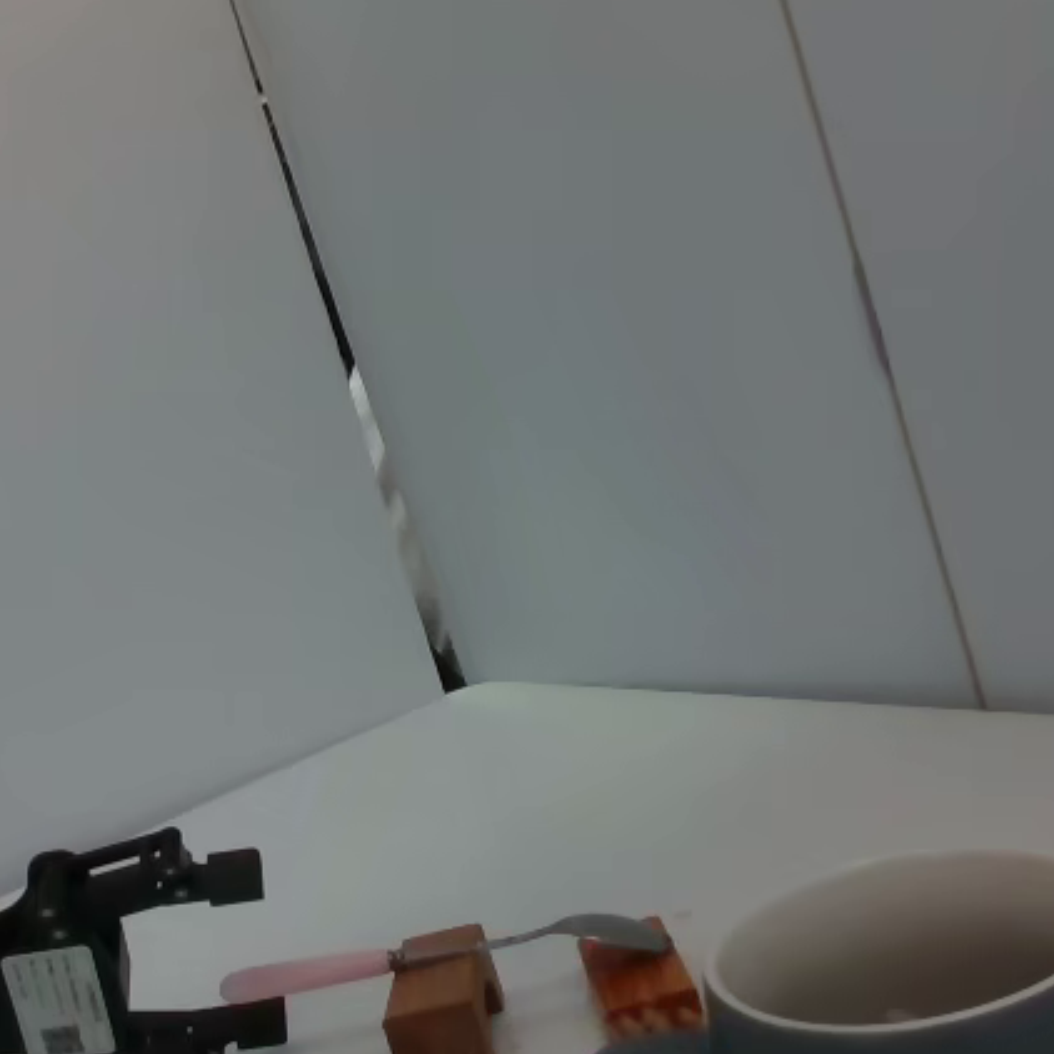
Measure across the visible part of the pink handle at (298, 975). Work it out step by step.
Actual size ≈ 6.2 cm
Edges: (220, 990), (387, 959)
Size in the image = √((387 - 220)² + (990 - 959)²) = 170 px
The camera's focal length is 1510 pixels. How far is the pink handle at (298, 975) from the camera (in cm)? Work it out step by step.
Depth = focal length · actual size / size in the image = 1510 · 6.2 / 170 = 55.1 cm
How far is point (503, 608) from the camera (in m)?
0.965
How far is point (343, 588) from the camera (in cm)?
98.3
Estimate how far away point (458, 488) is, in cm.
95.9
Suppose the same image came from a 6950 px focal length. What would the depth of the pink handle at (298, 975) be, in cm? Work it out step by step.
Depth = focal length · actual size / size in the image = 6950 · 6.2 / 170 = 253.5 cm
